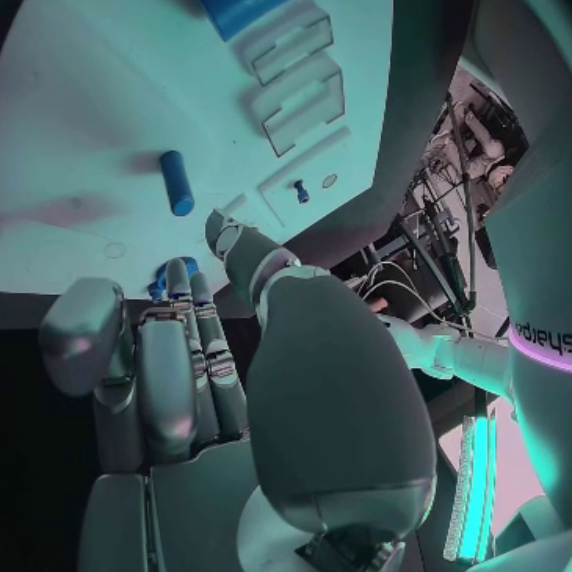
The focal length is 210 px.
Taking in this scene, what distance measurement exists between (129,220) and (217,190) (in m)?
0.087

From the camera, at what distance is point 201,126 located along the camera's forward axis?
13.2 centimetres

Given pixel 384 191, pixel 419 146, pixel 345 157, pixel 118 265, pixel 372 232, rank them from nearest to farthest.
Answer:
pixel 118 265
pixel 345 157
pixel 419 146
pixel 384 191
pixel 372 232

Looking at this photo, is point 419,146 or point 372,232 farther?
point 372,232

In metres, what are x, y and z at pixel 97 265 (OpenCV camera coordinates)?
(-0.197, -0.023, 0.169)

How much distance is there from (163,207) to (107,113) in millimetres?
95

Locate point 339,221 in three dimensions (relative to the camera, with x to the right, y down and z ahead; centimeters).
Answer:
(10.8, -10.5, 42.3)

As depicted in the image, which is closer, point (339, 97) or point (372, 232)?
point (339, 97)

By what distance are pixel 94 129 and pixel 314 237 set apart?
15.31 inches

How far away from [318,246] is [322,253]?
47 mm

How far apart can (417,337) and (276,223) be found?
355 mm

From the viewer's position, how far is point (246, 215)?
0.806 ft

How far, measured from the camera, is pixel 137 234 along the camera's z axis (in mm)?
176

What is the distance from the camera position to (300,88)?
0.128 m

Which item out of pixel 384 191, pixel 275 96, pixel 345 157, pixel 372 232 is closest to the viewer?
pixel 275 96

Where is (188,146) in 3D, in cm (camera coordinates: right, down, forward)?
(-7.0, -8.7, 13.9)

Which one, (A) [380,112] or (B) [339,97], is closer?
(B) [339,97]

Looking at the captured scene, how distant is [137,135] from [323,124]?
5.60 inches

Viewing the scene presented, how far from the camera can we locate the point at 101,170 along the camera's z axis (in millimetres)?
105

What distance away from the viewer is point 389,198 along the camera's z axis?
44.0 centimetres

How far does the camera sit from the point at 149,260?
0.220 m

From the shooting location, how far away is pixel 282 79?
0.119m

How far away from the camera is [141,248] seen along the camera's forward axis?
0.196 metres
